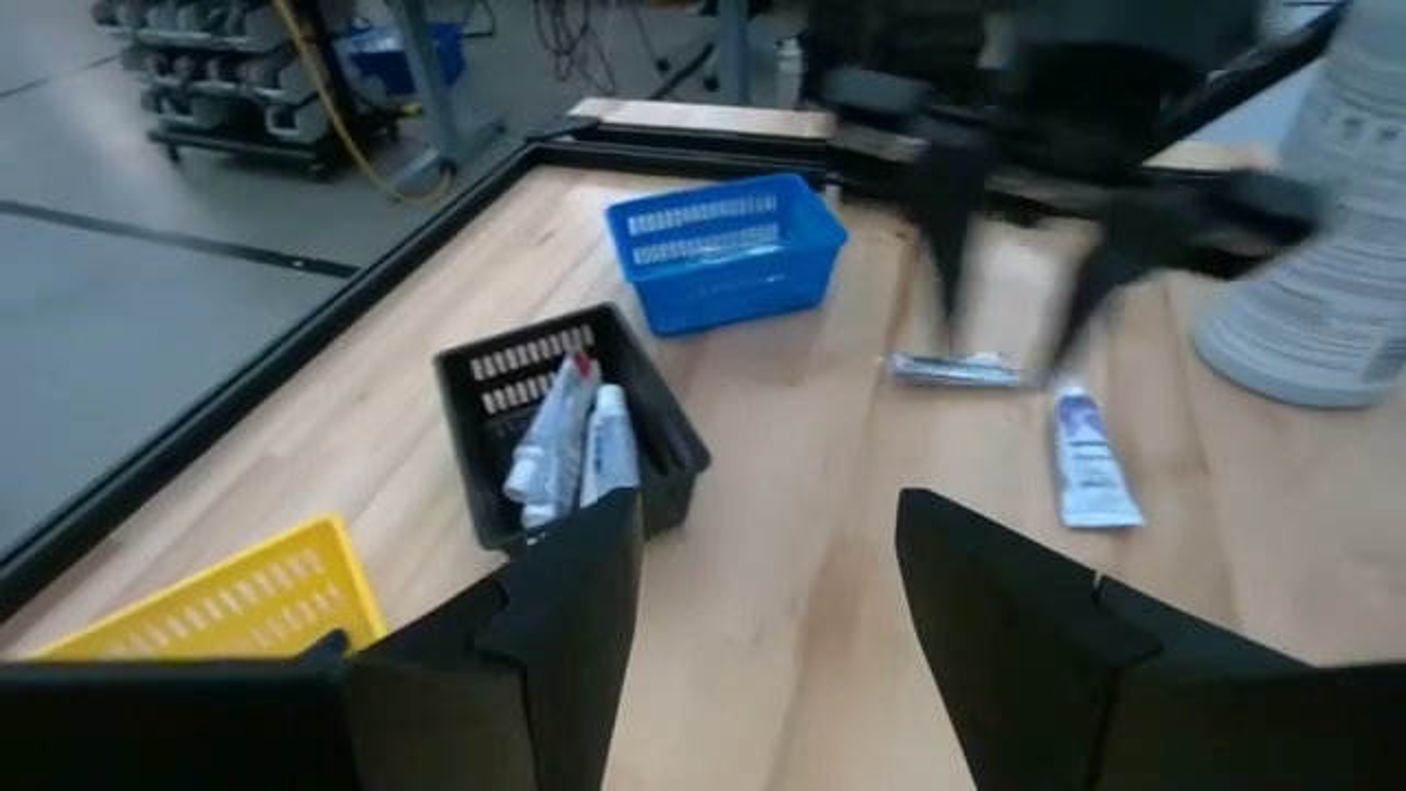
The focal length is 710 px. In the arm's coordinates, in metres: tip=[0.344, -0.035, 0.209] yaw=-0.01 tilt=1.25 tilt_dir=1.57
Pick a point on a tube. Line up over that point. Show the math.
Tube: pixel (1081, 460)
Going straight down, the gripper lands: below the picture
Offset right in the picture ≈ 0.184 m
Offset up in the picture ≈ 0.203 m
Picture right, in the arm's axes = (cos(yaw), sin(yaw)) = (cos(-0.01), sin(-0.01)) = (1.000, -0.010)
Picture up, in the arm's axes = (-sin(yaw), cos(yaw)) = (0.010, 1.000)
Move = offset right × picture right + offset up × picture up = 0.184 × (1.000, -0.010) + 0.203 × (0.010, 1.000) = (0.186, 0.201) m
Target = tip + move = (0.344, -0.035) + (0.186, 0.201) = (0.530, 0.166) m
Distance to move = √(0.186² + 0.201²) = 0.274 m
Lined up to begin with (within 0.02 m)? 0.274 ≥ 0.02, so no
